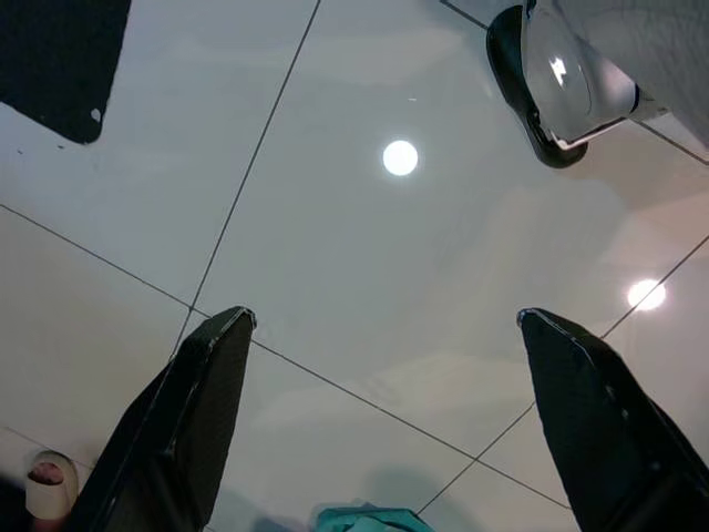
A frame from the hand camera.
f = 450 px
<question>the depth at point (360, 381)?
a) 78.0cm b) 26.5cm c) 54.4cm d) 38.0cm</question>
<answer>a</answer>
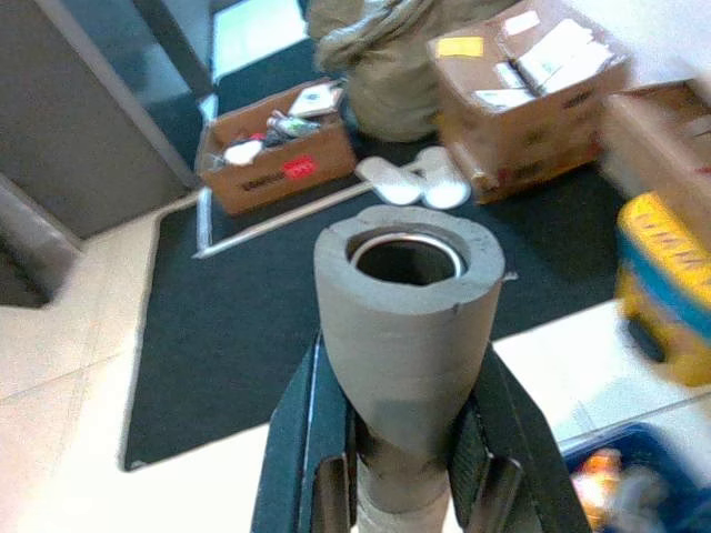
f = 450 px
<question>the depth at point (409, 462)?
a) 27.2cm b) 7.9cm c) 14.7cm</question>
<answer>b</answer>
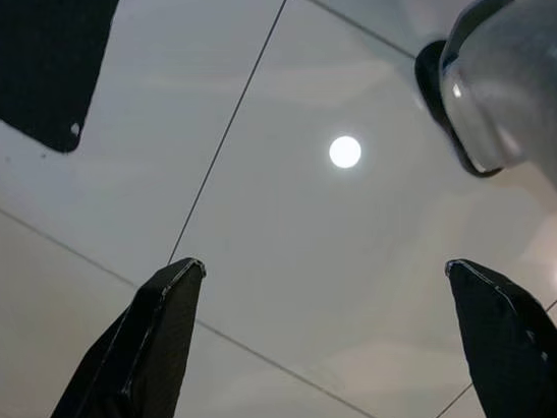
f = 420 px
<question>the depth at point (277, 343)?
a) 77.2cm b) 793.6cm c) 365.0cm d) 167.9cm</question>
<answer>a</answer>
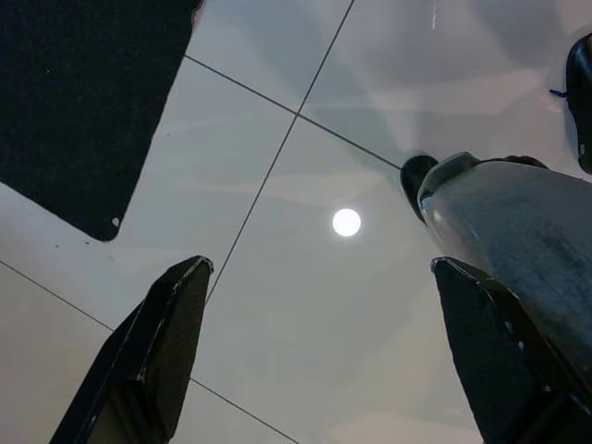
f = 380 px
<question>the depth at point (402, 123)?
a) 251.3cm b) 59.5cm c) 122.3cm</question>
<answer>b</answer>
